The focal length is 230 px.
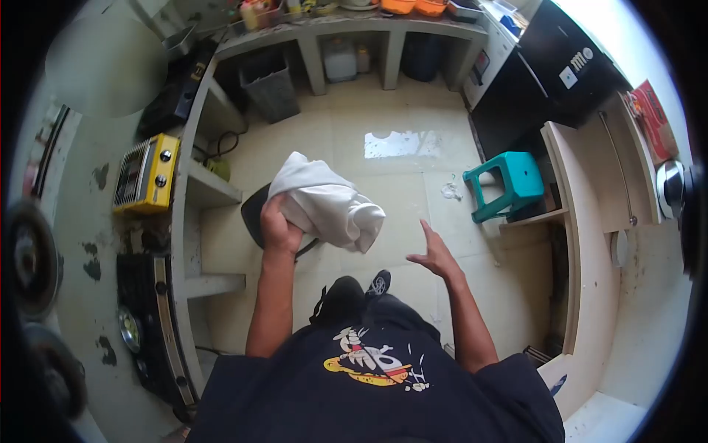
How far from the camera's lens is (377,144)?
1.519 metres

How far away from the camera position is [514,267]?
1340mm

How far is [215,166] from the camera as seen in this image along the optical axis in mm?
1332

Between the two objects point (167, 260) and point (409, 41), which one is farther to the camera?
point (409, 41)

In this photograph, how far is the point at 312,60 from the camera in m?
1.232

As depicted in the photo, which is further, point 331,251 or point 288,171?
point 331,251

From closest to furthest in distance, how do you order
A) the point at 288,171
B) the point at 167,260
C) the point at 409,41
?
the point at 288,171 < the point at 167,260 < the point at 409,41

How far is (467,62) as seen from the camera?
123.7 centimetres

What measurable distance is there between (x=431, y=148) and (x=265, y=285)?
1.514 meters

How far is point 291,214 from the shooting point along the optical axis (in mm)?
396

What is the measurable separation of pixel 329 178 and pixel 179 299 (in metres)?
0.904

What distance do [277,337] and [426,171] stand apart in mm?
1444

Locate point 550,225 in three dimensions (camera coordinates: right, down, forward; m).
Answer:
(1.490, 0.011, 1.233)

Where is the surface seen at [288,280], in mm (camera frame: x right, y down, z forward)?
(-115, 98, 374)

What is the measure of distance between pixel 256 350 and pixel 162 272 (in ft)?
2.282

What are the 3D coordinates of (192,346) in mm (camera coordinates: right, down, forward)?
(-759, 576, 744)

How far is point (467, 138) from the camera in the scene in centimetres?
149.8

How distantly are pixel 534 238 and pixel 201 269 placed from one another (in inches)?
100.52

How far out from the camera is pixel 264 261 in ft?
1.174

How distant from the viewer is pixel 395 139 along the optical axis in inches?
59.02

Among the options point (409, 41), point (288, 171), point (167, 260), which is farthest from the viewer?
point (409, 41)

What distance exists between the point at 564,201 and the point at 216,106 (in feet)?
7.249
